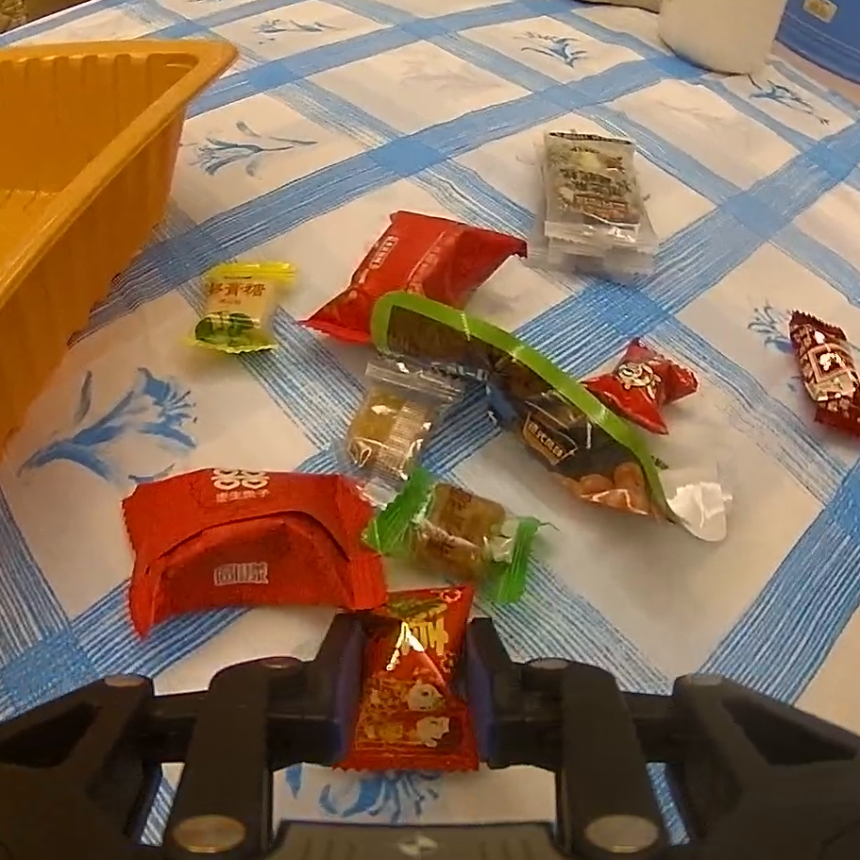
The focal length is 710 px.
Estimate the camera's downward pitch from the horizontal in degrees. 54
